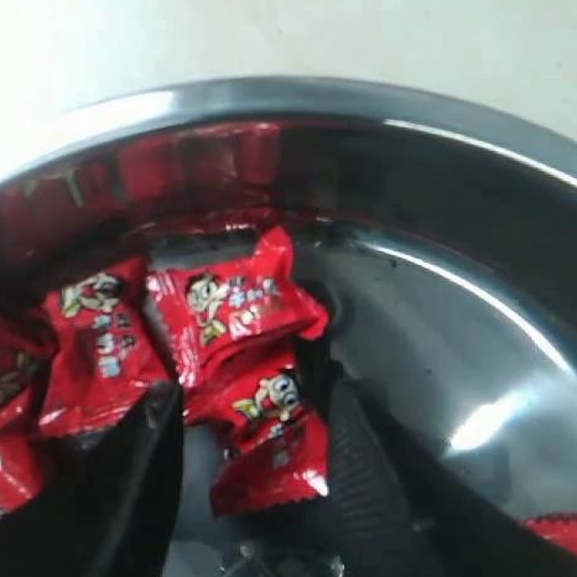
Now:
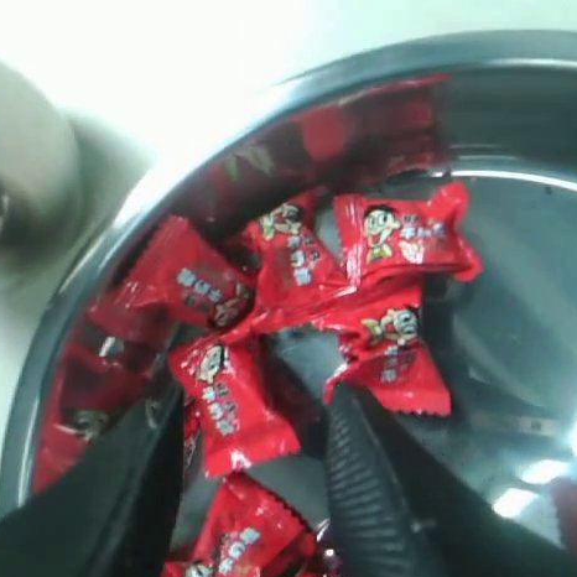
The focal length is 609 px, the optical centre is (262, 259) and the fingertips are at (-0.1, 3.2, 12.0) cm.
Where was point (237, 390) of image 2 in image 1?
[4, 490]
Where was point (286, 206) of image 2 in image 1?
[103, 275]
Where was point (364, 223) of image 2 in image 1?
[188, 299]
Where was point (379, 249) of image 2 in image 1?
[211, 327]
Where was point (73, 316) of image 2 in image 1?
out of view
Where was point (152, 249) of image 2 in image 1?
out of view
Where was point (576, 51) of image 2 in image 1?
[429, 114]
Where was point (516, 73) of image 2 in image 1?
[363, 132]
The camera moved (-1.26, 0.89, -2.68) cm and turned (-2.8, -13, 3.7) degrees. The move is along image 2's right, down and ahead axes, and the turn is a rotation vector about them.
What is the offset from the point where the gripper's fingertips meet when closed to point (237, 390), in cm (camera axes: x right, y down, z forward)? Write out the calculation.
Same point in image 1: (4, 490)
Lens distortion: small
Corrected for the turn = (4, 490) rotated by (2.8, 13, -3.7) degrees = (171, 454)
Parallax in x = 171 - 237 = -66 px
Pixels from centre = 171 - 262 = -91 px
Depth = (focal length * move right - pixels from centre * move ahead) / parallax = (609 * (-1.26) - (-91) * (-2.68)) / (-66) = (-767.34 - 243.88) / (-66) = -1011.22 / (-66) = 15.3 cm
Right of the camera = (x - centre x) * depth / focal length = (237 - 262) * 15.3 / 609 = -0.6 cm
Down from the camera = (y - centre y) * depth / focal length = (390 - 259) * 15.3 / 609 = 3.3 cm
From the fingertips = (right, down, depth) - fingertips = (-0.6, 3.3, 15.3) - (-0.1, 3.2, 12.0) = (-0.5, 0.1, 3.3) cm
Would closing now pinch that exact spot? no
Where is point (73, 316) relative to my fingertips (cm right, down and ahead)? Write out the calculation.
Same point in image 1: out of view, so can't triangulate
Depth by eye: about 15.1 cm
Right of the camera = (x - centre x) * depth / focal length = (73 - 262) * 15.1 / 609 = -4.7 cm
Down from the camera = (y - centre y) * depth / focal length = (316 - 259) * 15.1 / 609 = 1.4 cm
From the fingertips = (right, down, depth) - fingertips = (-4.7, 1.4, 15.1) - (-0.1, 3.2, 12.0) = (-4.6, -1.8, 3.1) cm
Would closing now pinch that exact spot? no
